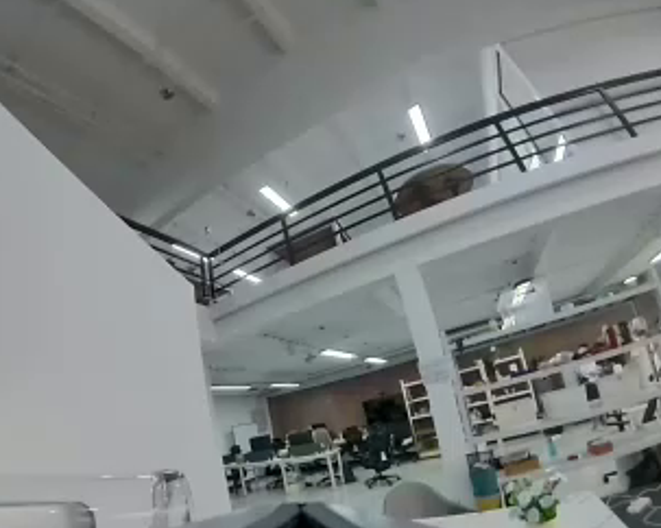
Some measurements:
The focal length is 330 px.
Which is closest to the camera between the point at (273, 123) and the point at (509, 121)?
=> the point at (509, 121)
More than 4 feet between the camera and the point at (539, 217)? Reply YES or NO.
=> YES
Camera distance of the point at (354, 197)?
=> 12.7 feet
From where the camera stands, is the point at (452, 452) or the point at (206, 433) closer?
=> the point at (206, 433)
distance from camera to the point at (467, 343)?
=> 8.8 feet
